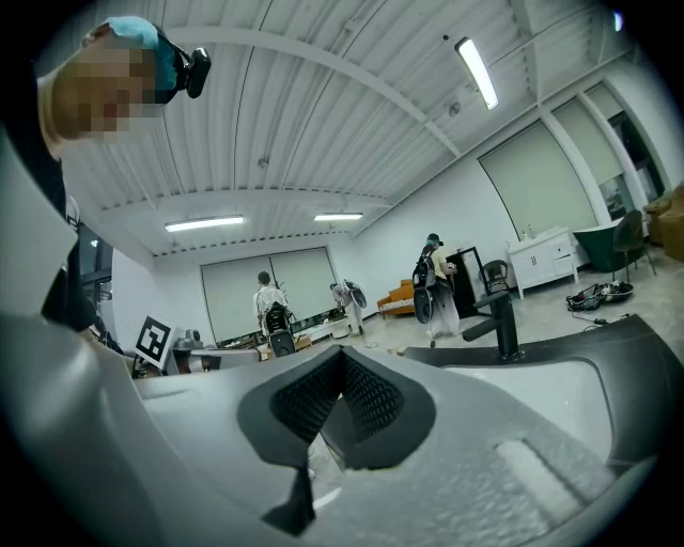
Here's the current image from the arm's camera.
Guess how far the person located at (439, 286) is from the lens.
1.87 meters
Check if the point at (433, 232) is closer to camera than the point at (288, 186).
no
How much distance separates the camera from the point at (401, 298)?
3.86 meters
